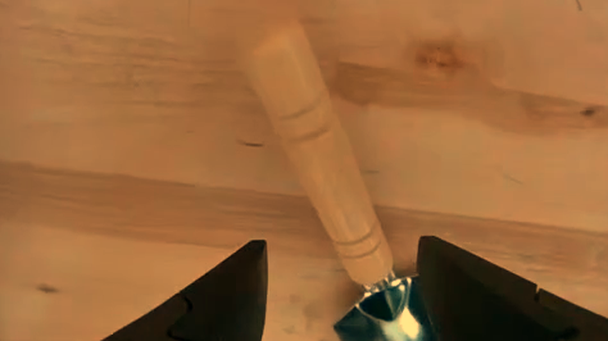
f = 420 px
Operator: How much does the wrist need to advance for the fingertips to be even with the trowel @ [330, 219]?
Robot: Around 28 mm
